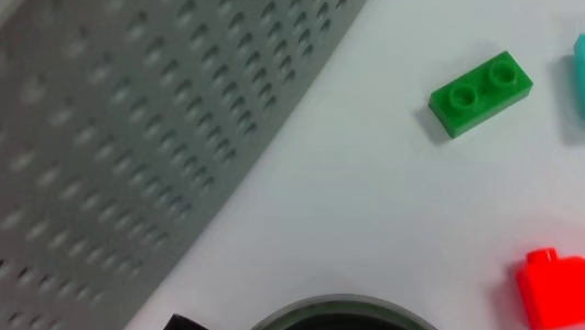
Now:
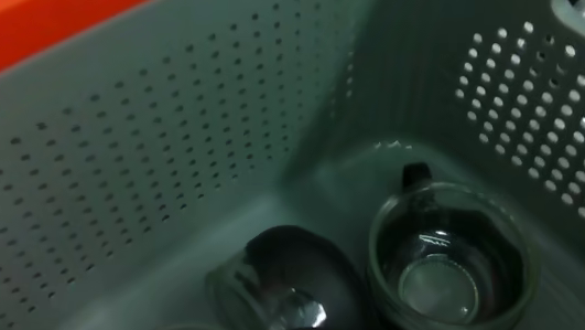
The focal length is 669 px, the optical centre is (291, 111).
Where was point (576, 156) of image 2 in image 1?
out of view
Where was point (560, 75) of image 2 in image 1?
out of view
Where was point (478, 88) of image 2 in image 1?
out of view
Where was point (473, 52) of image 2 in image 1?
out of view
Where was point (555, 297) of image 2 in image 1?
out of view
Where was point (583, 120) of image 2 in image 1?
out of view
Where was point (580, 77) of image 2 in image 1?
out of view
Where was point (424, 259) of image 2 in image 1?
out of view
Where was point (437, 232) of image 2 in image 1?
out of view
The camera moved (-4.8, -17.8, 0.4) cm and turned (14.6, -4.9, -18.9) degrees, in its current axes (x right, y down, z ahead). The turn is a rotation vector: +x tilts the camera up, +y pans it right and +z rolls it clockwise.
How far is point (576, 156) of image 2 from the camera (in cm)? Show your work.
Same point in image 1: out of view, so can't triangulate
Depth ≈ 30.3 cm
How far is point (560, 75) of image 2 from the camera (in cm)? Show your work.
Same point in image 1: out of view, so can't triangulate
Depth ≈ 28.6 cm
